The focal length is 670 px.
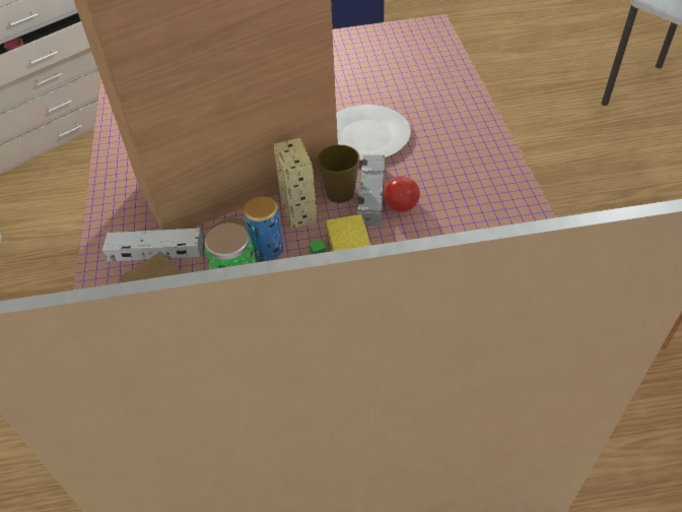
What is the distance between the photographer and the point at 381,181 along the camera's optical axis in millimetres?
1438

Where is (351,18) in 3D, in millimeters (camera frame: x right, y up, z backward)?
(39, 878, -2502)

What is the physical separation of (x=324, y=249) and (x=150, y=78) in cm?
45.5

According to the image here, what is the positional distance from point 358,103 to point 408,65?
0.675 feet

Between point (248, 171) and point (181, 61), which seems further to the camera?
point (248, 171)

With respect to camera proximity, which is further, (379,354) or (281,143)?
(281,143)

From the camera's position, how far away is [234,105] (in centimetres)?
126.9

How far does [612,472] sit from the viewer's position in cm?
178.7

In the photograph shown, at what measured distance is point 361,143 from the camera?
5.173 feet

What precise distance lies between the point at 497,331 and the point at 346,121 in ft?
2.623

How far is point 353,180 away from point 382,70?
1.631 ft

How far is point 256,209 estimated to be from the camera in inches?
50.21

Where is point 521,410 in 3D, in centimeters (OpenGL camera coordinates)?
(31.5, -27.1, -119.5)

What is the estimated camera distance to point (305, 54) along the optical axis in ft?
4.184

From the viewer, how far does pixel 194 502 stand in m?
1.261

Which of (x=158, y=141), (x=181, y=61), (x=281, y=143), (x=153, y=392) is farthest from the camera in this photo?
(x=281, y=143)

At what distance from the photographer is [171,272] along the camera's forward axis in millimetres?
1287

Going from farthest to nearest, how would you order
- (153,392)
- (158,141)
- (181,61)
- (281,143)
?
1. (281,143)
2. (158,141)
3. (181,61)
4. (153,392)

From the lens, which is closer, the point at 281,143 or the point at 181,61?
the point at 181,61

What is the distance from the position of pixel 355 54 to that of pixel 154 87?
80.7 cm

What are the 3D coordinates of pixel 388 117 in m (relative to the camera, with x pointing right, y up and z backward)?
(0.113, 0.333, -1.628)

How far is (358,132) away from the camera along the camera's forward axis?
1.604 m

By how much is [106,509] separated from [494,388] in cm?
73.5
